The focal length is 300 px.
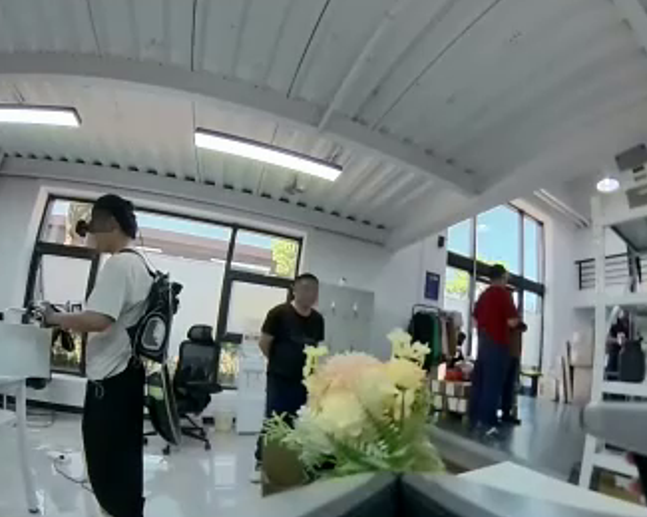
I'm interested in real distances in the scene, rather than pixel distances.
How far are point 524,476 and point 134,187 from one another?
14.318 ft

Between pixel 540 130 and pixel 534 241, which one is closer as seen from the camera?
pixel 540 130

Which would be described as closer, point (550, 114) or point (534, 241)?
point (550, 114)

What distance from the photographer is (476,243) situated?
5.263 metres

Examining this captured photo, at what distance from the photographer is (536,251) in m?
5.775

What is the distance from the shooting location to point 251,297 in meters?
3.999

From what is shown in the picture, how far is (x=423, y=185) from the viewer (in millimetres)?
3169

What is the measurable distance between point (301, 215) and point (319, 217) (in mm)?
247

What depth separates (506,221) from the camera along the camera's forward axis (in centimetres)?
567.7

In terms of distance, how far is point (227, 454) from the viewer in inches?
92.34

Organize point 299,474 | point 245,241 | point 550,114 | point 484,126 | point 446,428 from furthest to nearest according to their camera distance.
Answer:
1. point 245,241
2. point 446,428
3. point 484,126
4. point 550,114
5. point 299,474

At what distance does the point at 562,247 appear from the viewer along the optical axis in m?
5.636

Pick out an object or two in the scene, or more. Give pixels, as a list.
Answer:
- flowers (355,410)

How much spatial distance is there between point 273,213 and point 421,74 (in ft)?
8.411

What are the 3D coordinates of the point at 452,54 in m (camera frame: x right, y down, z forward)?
(0.716, -1.290, 1.626)

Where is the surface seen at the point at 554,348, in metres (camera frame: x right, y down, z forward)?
(4.740, 1.720, 4.836)

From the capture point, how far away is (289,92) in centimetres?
223.1

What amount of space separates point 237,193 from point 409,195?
6.888 ft
